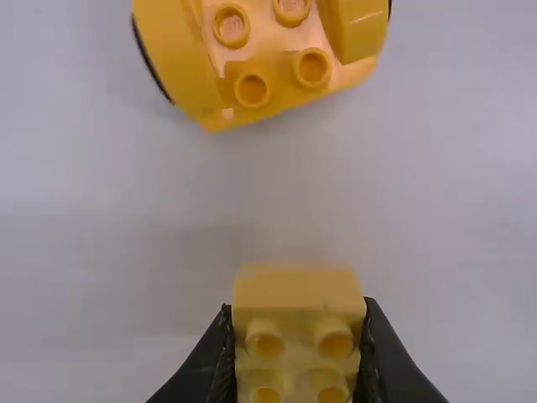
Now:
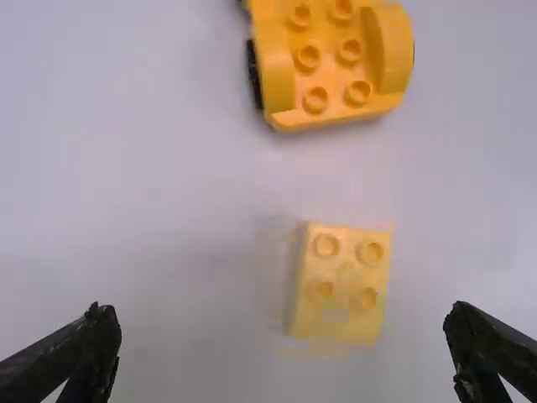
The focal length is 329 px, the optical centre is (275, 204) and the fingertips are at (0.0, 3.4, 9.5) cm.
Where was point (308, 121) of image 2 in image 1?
[243, 120]
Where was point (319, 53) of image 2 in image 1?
[245, 14]
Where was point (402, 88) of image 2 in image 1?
[375, 50]
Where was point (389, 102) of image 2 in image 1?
[357, 74]
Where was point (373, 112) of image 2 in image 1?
[336, 91]
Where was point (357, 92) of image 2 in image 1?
[309, 71]
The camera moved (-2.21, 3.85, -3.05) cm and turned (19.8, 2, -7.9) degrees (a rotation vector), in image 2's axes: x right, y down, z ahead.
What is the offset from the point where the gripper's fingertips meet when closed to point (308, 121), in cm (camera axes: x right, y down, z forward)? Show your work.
Same point in image 1: (243, 120)
Lens distortion: small
Without the rotation = (243, 120) rotated by (-19.8, -2, 7.9) degrees = (236, 231)
Disparity in y = 231 − 121 = 110 px
Pixels from centre = 231 − 204 = 27 px
Depth = (focal length × move down − pixels from centre × move ahead) ÷ disparity = (329 × 3.85 − 27 × (-3.05)) ÷ 110 = (1266.65 − (-82.35)) ÷ 110 = 1349 ÷ 110 = 12.3 cm
Right of the camera = (x − centre x) × depth ÷ focal length = (308 − 275) × 12.3 ÷ 329 = 1.2 cm
Down from the camera = (y − centre y) × depth ÷ focal length = (121 − 204) × 12.3 ÷ 329 = -3.1 cm
From the fingertips = (right, down, depth) − fingertips = (1.2, -3.1, 12.3) − (0.0, 3.4, 9.5) = (1.2, -6.5, 2.8) cm
Between the fingers? no
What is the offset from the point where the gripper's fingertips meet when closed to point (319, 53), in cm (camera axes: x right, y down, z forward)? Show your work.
Same point in image 1: (245, 14)
Lens distortion: small
Without the rotation = (245, 14) rotated by (-19.8, -2, 7.9) degrees = (254, 142)
Disparity in y = 142 − 53 = 89 px
Pixels from centre = 142 − 204 = -62 px
Depth = (focal length × move down − pixels from centre × move ahead) ÷ disparity = (329 × 3.85 − (-62) × (-3.05)) ÷ 89 = (1266.65 − 189.1) ÷ 89 = 1077.55 ÷ 89 = 12.1 cm
Right of the camera = (x − centre x) × depth ÷ focal length = (319 − 275) × 12.1 ÷ 329 = 1.6 cm
Down from the camera = (y − centre y) × depth ÷ focal length = (53 − 204) × 12.1 ÷ 329 = -5.6 cm
From the fingertips = (right, down, depth) − fingertips = (1.6, -5.6, 12.1) − (0.0, 3.4, 9.5) = (1.6, -9.0, 2.6) cm
Between the fingers? no
